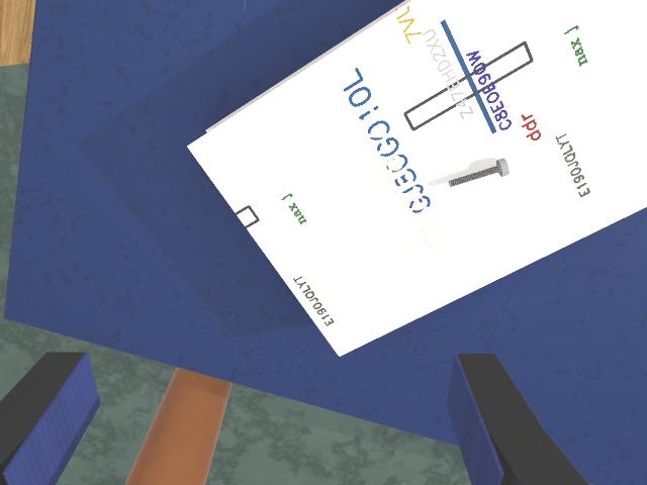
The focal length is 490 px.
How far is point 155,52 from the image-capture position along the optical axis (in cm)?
22.0

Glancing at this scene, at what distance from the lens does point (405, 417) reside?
0.30 meters

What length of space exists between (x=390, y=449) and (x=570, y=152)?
1117 millimetres

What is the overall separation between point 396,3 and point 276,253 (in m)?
0.12

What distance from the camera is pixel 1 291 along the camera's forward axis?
101.2 centimetres

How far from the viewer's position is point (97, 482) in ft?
4.05

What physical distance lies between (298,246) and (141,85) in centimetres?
10.4

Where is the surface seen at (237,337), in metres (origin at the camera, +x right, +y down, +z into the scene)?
(-0.050, 0.055, 0.282)

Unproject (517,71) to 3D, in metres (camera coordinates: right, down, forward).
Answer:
(0.075, -0.066, 0.189)

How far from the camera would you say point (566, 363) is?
28.7 cm

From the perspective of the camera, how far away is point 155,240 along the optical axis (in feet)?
0.84

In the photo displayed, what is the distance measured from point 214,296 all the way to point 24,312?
0.11 meters

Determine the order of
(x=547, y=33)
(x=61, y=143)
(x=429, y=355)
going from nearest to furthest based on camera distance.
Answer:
(x=547, y=33) → (x=61, y=143) → (x=429, y=355)

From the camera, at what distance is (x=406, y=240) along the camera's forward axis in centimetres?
21.8

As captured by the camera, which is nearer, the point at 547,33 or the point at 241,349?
the point at 547,33

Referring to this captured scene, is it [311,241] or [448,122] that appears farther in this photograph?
[311,241]

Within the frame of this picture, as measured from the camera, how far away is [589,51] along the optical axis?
186mm
